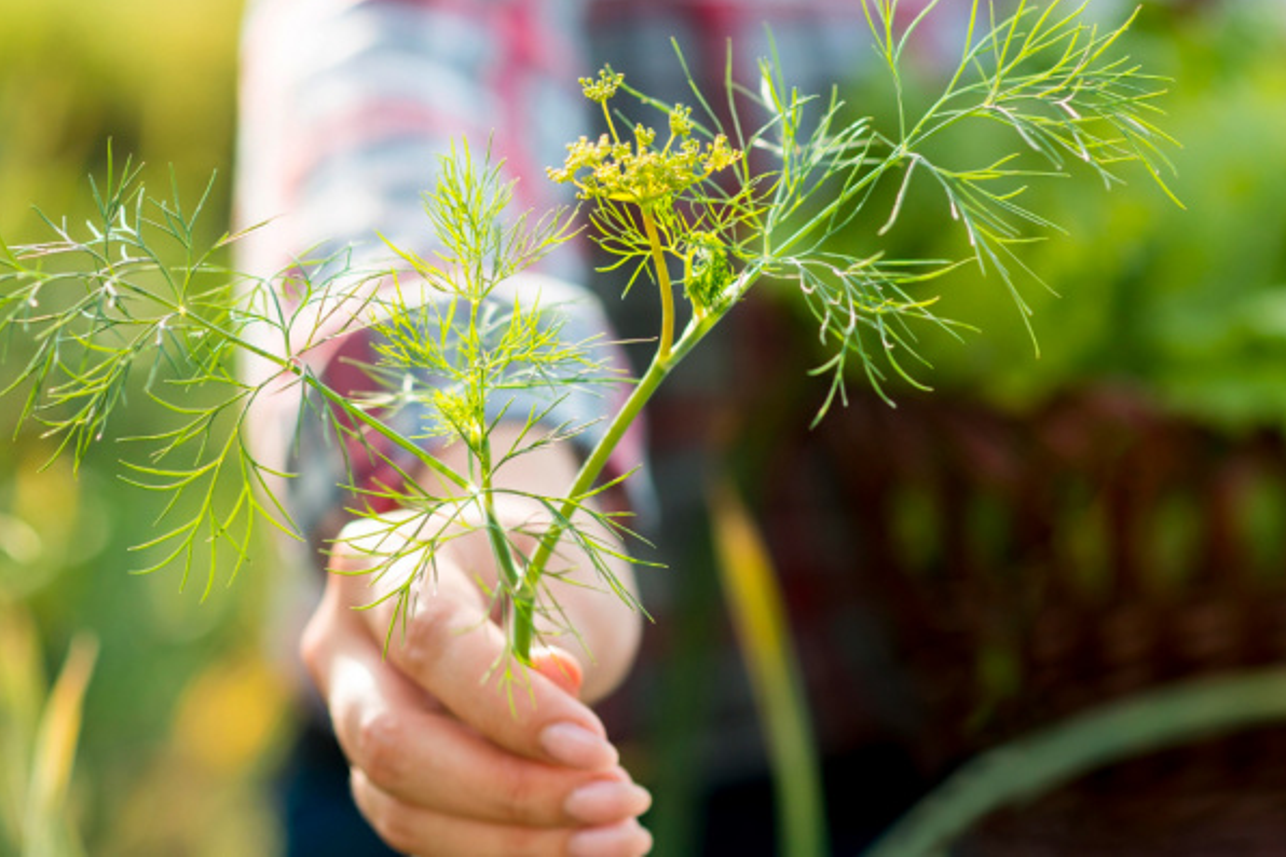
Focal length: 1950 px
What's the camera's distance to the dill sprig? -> 17.1 in.
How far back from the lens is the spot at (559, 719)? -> 15.7 in.
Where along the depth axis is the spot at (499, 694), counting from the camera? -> 16.0 in.
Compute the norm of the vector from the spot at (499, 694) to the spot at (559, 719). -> 0.7 in.
